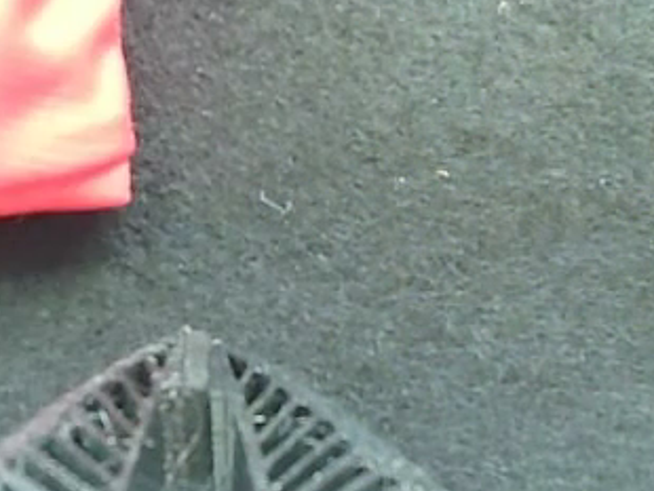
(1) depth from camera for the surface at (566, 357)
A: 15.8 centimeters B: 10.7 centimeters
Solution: A
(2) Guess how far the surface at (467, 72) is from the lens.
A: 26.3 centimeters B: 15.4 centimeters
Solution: B
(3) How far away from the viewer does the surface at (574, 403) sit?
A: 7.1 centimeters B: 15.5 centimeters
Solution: B
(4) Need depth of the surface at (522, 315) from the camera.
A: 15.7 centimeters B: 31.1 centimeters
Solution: A
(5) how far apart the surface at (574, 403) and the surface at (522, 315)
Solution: 1.6 centimeters
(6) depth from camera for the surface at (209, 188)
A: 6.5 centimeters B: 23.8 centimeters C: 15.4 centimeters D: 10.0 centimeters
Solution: C
